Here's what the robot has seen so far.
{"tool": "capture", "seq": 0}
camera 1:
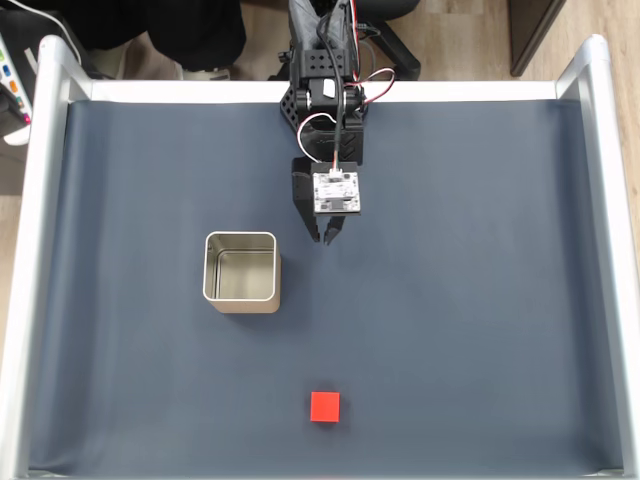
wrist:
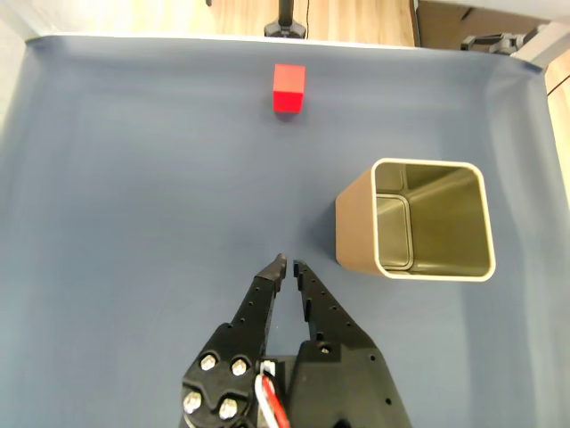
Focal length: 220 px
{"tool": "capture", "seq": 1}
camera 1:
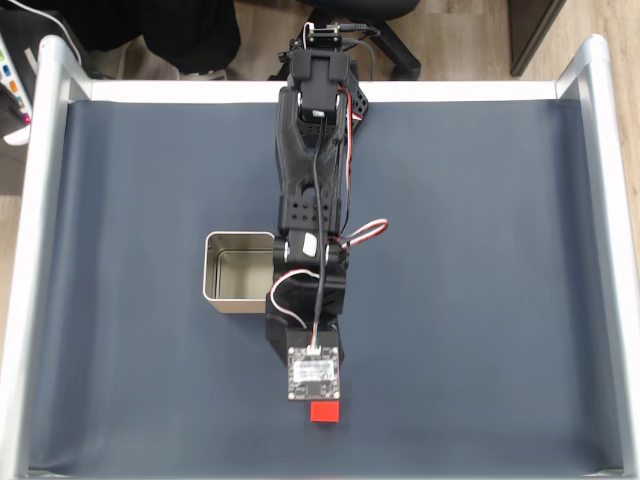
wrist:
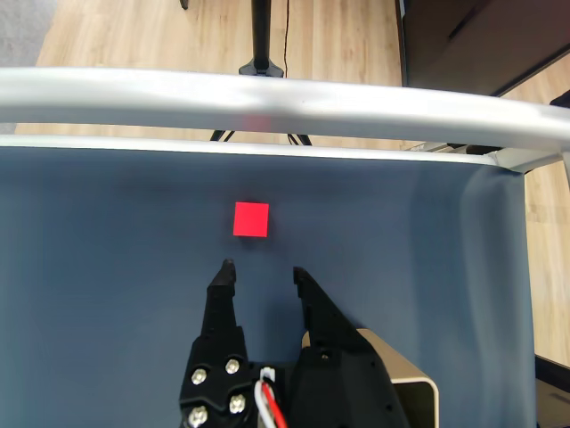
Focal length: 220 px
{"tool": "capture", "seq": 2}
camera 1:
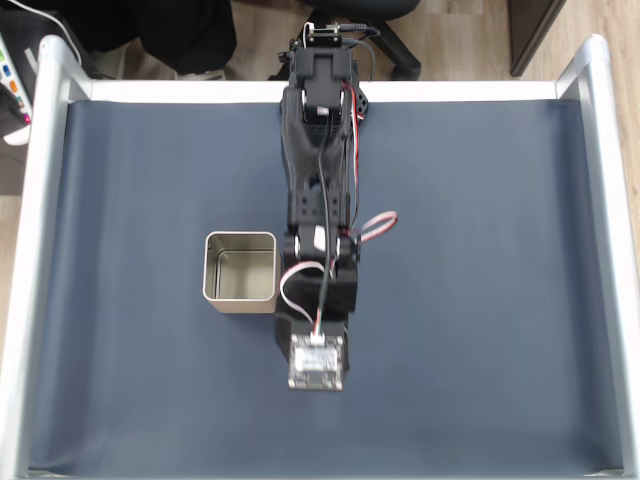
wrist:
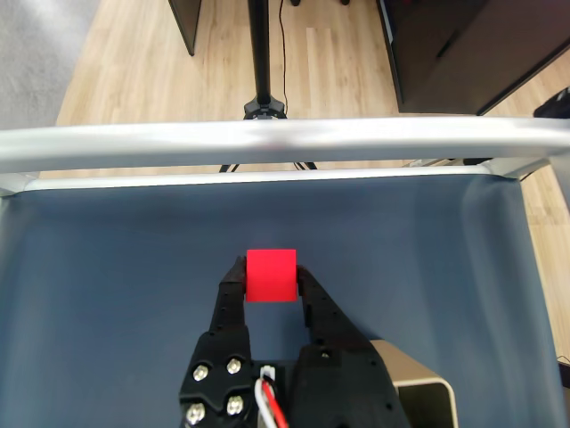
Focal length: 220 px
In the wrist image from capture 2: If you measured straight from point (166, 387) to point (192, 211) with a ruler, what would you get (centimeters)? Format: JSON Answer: {"result_cm": 16.9}
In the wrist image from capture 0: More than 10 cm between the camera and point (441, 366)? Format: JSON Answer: {"result": true}
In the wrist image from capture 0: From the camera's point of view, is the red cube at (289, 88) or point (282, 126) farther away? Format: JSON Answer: {"result": "point (282, 126)"}
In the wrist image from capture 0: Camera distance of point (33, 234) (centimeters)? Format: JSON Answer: {"result_cm": 21.3}
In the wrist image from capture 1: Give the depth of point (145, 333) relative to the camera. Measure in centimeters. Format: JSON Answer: {"result_cm": 21.1}
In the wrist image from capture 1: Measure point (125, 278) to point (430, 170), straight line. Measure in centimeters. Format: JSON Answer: {"result_cm": 33.5}
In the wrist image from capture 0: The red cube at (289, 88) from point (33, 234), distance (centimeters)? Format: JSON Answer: {"result_cm": 28.5}
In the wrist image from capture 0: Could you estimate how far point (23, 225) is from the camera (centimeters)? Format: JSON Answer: {"result_cm": 21.3}
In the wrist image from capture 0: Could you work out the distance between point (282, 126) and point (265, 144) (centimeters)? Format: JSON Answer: {"result_cm": 2.7}
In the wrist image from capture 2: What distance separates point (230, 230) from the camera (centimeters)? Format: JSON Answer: {"result_cm": 22.8}
